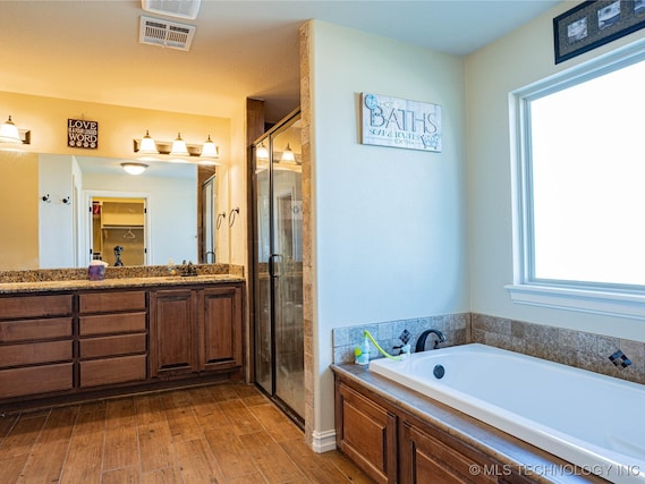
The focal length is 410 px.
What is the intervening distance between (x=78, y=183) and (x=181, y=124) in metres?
1.06

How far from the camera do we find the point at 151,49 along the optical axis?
103 inches

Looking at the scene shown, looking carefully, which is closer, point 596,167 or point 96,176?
point 596,167

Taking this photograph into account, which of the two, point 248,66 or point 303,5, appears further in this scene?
point 248,66

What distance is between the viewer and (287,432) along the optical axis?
2.58 m

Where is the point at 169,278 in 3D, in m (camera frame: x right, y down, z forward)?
(-1.37, 0.32, 3.62)

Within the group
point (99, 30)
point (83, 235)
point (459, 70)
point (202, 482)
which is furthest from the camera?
point (83, 235)

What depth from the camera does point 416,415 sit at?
1.70 metres

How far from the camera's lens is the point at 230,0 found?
216 centimetres

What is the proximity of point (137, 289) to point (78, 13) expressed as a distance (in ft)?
6.27

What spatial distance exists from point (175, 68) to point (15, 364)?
2.38m

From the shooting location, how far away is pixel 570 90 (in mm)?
2321

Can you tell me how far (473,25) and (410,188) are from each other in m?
1.02

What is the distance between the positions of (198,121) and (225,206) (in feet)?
2.84

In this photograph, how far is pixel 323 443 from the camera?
7.62 feet

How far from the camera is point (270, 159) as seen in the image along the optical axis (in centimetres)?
317

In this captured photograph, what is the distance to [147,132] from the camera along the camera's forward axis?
3.72m

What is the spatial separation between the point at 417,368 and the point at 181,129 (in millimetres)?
3041

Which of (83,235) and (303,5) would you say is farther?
(83,235)

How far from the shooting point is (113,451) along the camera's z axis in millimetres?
2334

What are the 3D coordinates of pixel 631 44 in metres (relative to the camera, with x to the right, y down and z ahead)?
(1.46, -0.93, 1.96)

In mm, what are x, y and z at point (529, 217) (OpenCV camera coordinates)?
(1276, -153, 2542)

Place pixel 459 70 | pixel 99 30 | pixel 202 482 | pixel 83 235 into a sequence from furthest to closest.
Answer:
pixel 83 235, pixel 459 70, pixel 99 30, pixel 202 482
